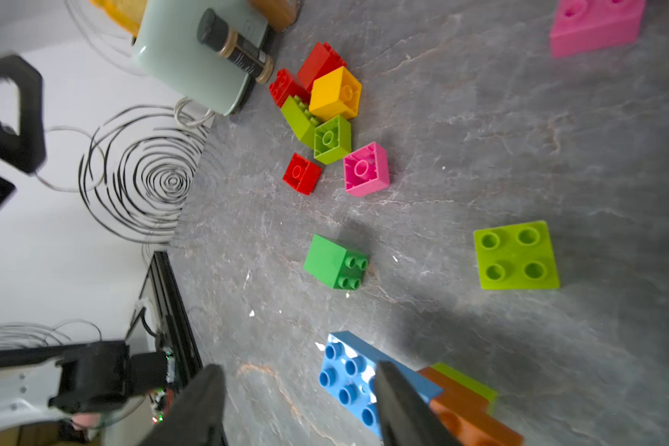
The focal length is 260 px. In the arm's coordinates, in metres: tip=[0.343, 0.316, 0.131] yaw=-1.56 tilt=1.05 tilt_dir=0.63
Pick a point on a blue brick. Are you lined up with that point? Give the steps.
Blue brick: at (347, 377)
Going straight down, the gripper lands at: (424, 351)
Offset right in the image ≈ -0.024 m
Offset up in the image ≈ -0.011 m
Image right, in the arm's axes = (cos(yaw), sin(yaw)) = (cos(-1.56), sin(-1.56)) = (0.011, -1.000)
Image up, in the arm's axes = (-sin(yaw), cos(yaw)) = (1.000, 0.011)
Move = offset right × image right + offset up × image up = -0.024 × (0.011, -1.000) + (-0.011) × (1.000, 0.011) = (-0.011, 0.024) m
Target = tip + move = (0.343, 0.316) + (-0.011, 0.024) = (0.332, 0.340) m
Length of the move = √((-0.011)² + 0.024²) = 0.026 m
Lined up (within 0.02 m)? 0.026 ≥ 0.02, so no
